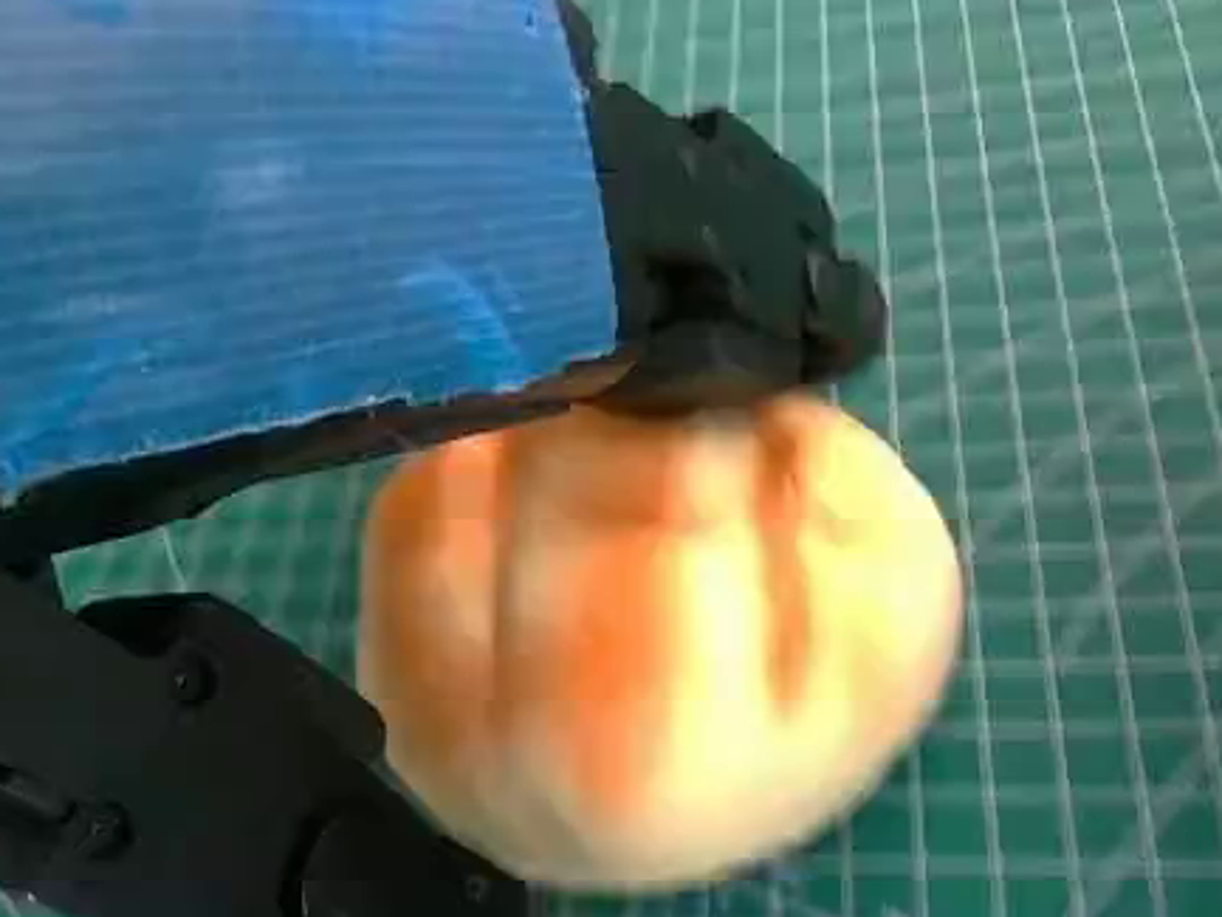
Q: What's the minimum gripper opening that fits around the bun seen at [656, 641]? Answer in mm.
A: My estimate is 76 mm.
